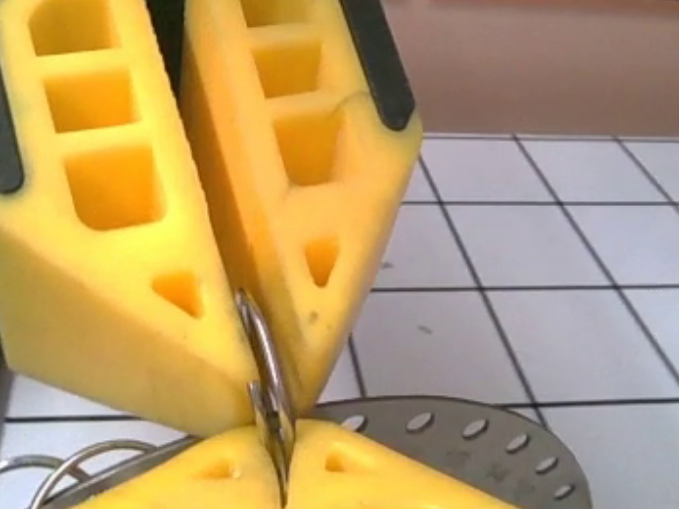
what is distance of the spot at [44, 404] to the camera 418 mm
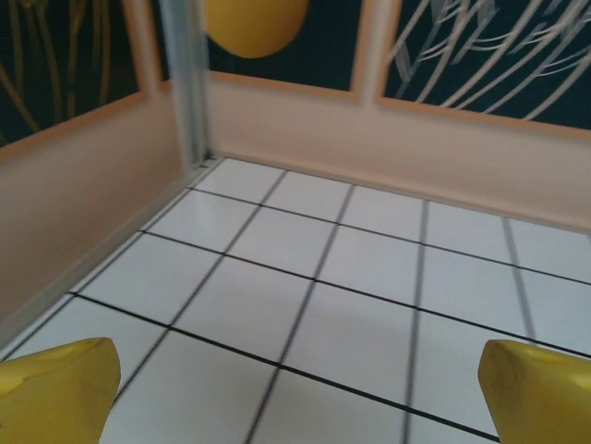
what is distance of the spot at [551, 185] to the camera 471 mm
